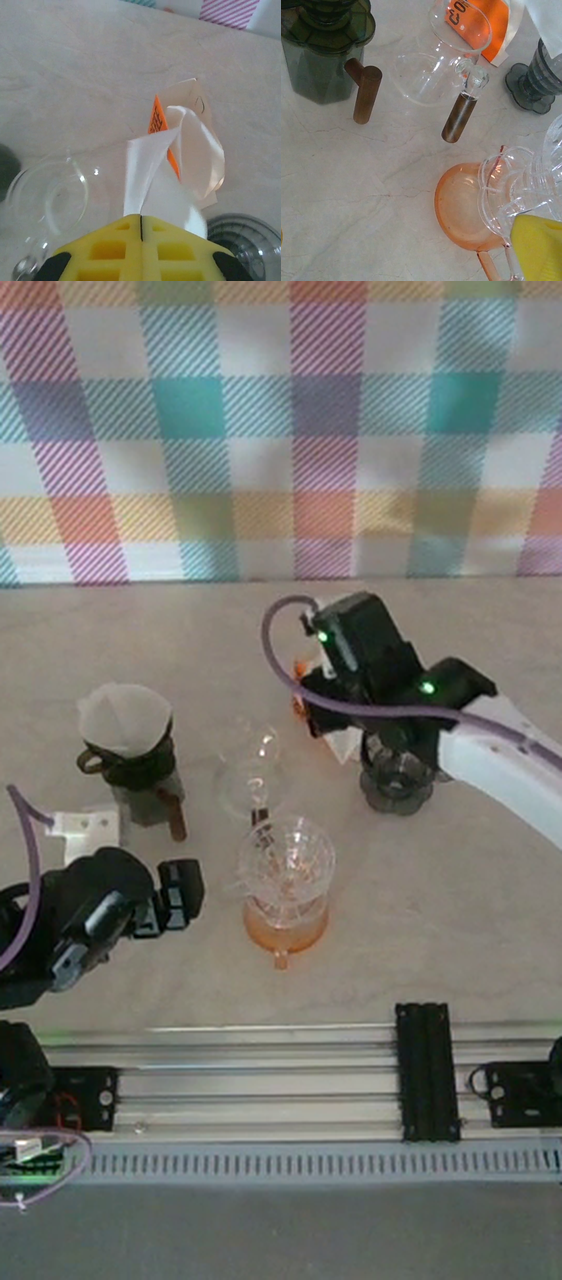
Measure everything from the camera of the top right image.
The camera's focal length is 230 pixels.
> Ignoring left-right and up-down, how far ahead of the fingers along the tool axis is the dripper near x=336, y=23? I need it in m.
The dripper near x=336, y=23: 0.168 m.
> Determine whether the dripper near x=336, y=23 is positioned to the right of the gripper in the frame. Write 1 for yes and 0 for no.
0
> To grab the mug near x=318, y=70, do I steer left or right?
Easy: left.
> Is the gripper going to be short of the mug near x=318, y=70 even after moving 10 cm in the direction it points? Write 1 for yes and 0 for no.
1
